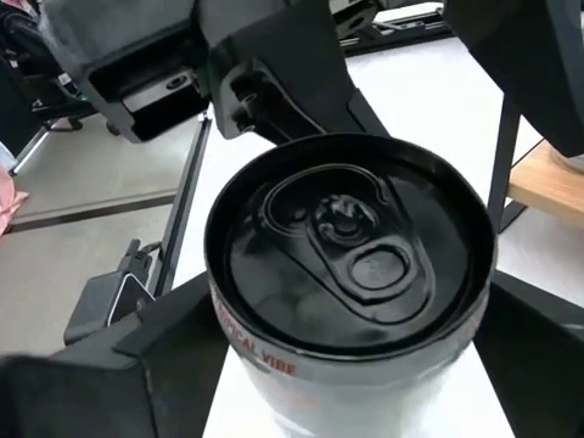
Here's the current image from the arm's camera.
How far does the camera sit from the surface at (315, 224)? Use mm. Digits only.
80

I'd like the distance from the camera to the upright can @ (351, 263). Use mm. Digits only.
75

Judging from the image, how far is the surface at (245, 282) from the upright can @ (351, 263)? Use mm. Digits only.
21

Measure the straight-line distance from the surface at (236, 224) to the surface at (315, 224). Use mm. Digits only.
17

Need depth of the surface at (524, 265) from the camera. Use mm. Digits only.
232

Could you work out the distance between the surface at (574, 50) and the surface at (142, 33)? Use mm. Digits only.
131

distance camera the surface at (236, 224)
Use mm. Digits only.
84

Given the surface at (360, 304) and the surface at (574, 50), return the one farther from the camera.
surface at (574, 50)

